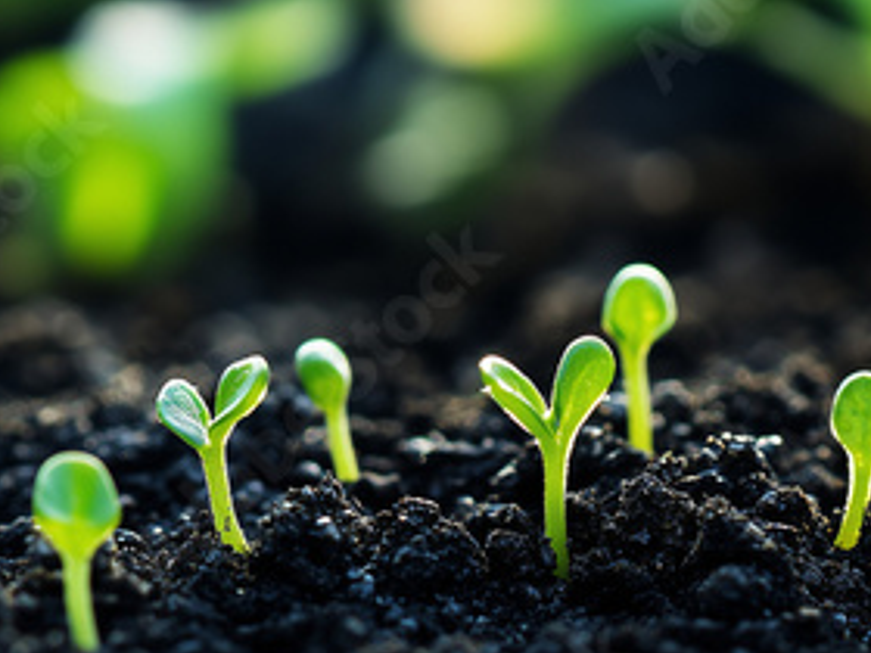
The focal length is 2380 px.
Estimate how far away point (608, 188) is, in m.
0.417
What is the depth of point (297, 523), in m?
0.262
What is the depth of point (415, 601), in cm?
26.0
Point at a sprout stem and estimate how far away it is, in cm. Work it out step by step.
Location: (558, 505)
Opposite edges: (555, 449), (561, 576)
Apparent size = sqrt((561 - 555)**2 + (576 - 449)**2) = 127 px
Physical size ~ 1.4 cm
Depth = focal length * physical size / apparent size = 2380 * 1.4 / 127 = 26.2 cm
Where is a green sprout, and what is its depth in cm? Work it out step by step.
Location: (555, 421)
Opposite edges: (558, 576), (573, 343)
Apparent size = sqrt((573 - 558)**2 + (576 - 343)**2) = 233 px
Physical size ~ 2.5 cm
Depth = focal length * physical size / apparent size = 2380 * 2.5 / 233 = 25.5 cm
